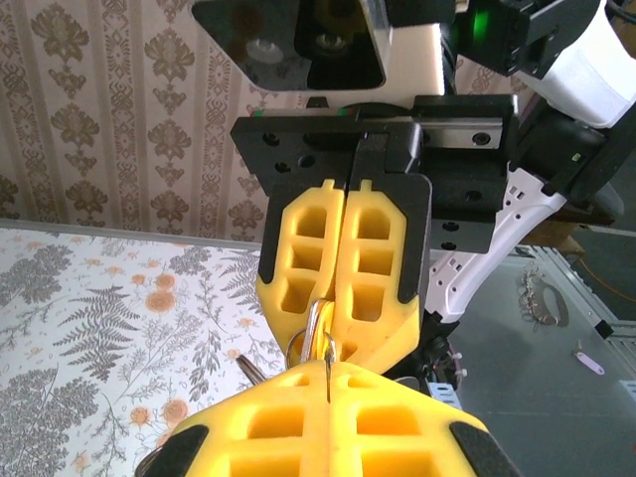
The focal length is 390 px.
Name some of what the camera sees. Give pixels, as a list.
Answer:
- keyring (314,326)

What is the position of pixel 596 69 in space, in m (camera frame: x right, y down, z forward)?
(0.213, -0.132, 0.296)

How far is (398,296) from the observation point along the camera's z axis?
11.1 cm

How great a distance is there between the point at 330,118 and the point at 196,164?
1.927 feet

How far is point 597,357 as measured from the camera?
70.5cm

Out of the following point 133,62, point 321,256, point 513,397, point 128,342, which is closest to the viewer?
point 321,256

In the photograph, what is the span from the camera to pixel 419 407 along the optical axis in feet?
0.23

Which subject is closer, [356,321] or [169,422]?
[356,321]

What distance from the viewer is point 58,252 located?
0.60 m

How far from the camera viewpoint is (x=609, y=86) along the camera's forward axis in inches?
12.57

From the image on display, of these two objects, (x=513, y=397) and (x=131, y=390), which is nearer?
(x=131, y=390)

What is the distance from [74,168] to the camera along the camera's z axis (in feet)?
2.13

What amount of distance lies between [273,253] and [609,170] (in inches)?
16.26

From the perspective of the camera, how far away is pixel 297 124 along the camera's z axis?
0.454ft

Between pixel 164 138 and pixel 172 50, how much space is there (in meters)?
0.14

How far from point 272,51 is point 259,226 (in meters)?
0.69

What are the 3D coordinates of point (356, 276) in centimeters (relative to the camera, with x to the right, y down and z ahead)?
(1.0, 1.1, 11.7)

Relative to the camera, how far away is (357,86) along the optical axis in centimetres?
10.9
